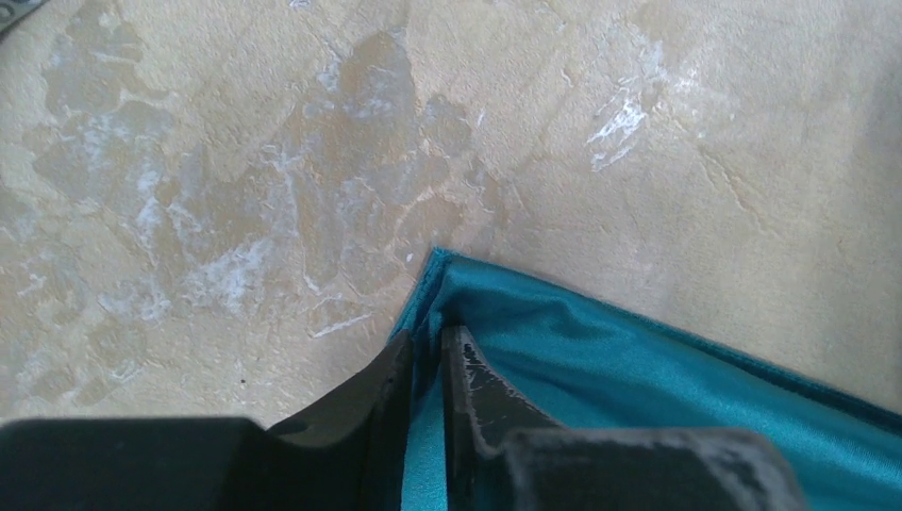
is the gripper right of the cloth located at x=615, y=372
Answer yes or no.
no

